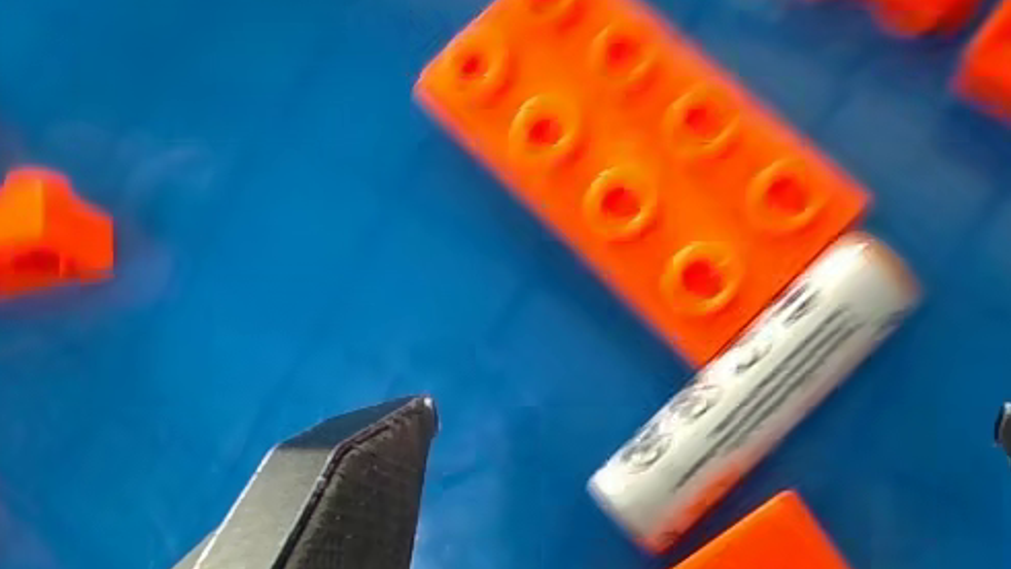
* **the silver battery longest visible dimension:** 0.05 m
* **distance camera to the silver battery:** 0.11 m
